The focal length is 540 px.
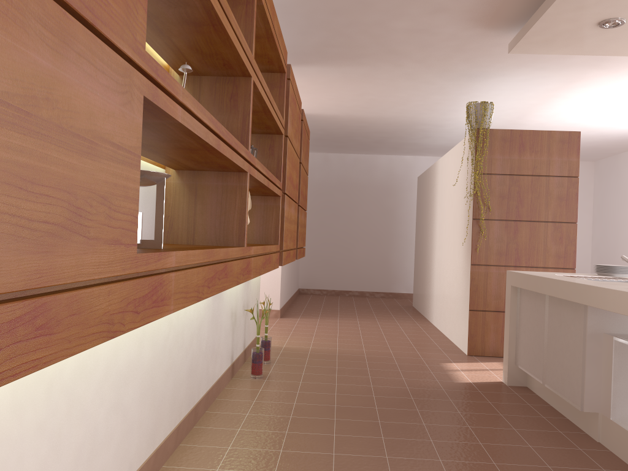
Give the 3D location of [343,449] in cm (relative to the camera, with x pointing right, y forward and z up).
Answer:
(14, 251, -99)

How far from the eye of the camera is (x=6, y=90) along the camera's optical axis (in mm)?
542

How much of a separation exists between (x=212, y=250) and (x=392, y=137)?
6.76 m

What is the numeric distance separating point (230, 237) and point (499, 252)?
11.2 ft

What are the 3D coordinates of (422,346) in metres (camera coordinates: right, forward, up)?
(1.03, 5.13, -1.05)

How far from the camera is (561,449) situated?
2616mm

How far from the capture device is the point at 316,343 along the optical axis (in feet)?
16.7

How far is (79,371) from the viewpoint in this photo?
151 centimetres

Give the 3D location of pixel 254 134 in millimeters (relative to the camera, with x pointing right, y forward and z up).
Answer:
(-326, 2993, 559)

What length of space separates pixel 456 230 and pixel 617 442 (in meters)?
3.05

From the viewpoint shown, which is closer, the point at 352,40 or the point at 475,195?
the point at 352,40

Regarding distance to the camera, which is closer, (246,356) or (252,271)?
(252,271)

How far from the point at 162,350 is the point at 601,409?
85.2 inches

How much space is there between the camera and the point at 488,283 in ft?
15.6

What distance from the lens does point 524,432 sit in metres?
2.84

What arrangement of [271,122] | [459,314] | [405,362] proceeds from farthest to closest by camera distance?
[459,314]
[405,362]
[271,122]

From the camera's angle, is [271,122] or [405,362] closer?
[271,122]

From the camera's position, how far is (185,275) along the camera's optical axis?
3.92 ft

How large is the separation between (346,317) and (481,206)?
8.93 feet

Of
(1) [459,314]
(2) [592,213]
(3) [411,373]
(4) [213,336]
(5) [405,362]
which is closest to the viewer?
(4) [213,336]

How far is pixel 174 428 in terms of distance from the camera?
2.42 meters

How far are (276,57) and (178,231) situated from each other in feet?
4.03

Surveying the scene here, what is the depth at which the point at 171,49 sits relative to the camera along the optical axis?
168cm
